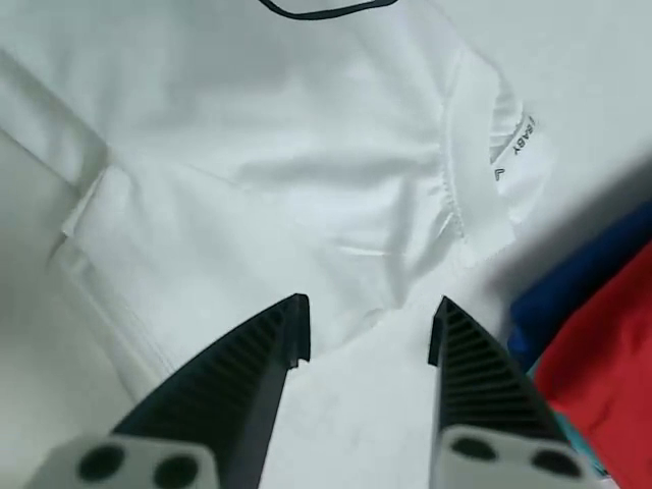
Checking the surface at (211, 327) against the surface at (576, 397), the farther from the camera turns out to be the surface at (211, 327).
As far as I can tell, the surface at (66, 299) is 20.6 centimetres from the camera.
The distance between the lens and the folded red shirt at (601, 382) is 18.0 centimetres.
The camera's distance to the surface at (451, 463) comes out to 7.1 centimetres.
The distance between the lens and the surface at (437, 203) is 21.8 centimetres.
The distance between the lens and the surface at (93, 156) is 19.7 centimetres.
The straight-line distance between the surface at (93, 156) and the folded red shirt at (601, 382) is 22.7 centimetres.
